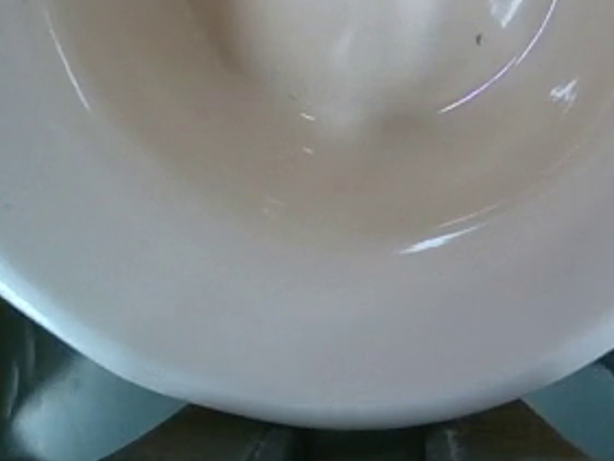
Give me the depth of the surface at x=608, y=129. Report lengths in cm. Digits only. 10.7
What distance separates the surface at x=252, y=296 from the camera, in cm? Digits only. 10.3
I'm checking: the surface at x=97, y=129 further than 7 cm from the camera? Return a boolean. True
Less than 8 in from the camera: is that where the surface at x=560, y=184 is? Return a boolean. True
